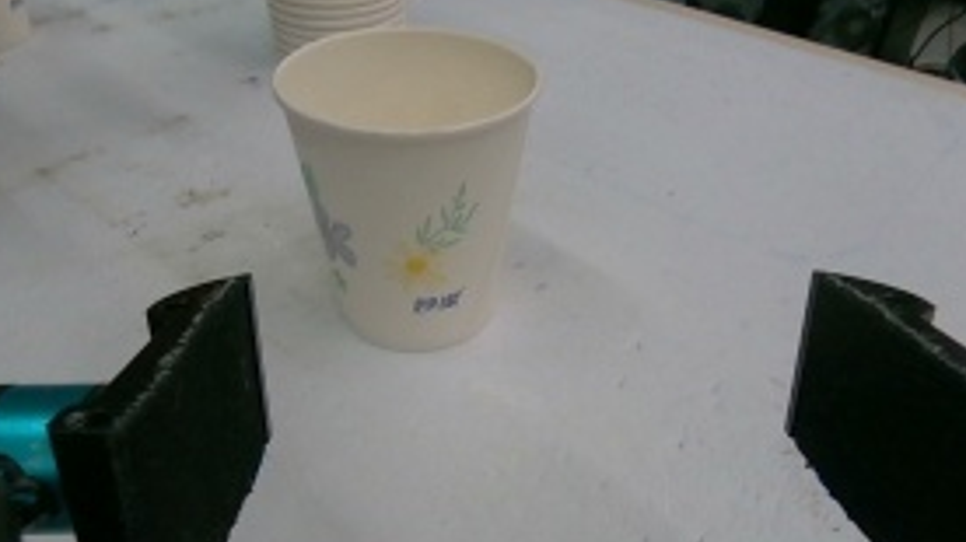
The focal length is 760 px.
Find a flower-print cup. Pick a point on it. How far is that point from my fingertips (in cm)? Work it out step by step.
Where the fingertips would meet: at (528, 407), depth ≈ 11.2 cm
Flower-print cup: at (404, 99), depth ≈ 23.8 cm
Ahead = object depth − fingertip depth = 23.8 − 11.2 = 12.6 cm
Right of the fingertips ≈ -2.9 cm
Down from the fingertips ≈ -8.9 cm
Straight-line distance = √(ahead² + right² + down²) = √(12.6² + (-2.9)² + (-8.9)²) = 15.7 cm
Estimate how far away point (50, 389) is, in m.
0.09
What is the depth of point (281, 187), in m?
0.32
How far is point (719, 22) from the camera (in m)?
0.46
